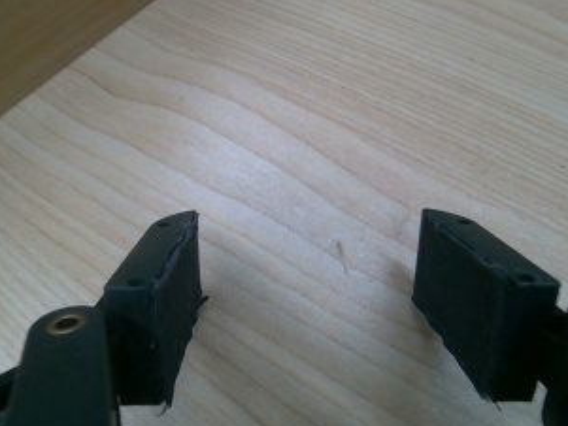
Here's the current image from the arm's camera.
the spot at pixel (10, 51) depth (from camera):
5.1 inches
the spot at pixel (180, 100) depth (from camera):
5.5 inches
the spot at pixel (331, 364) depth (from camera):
3.9 inches
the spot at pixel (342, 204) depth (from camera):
4.7 inches
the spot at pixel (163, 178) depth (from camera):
4.9 inches
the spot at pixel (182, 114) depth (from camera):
5.4 inches
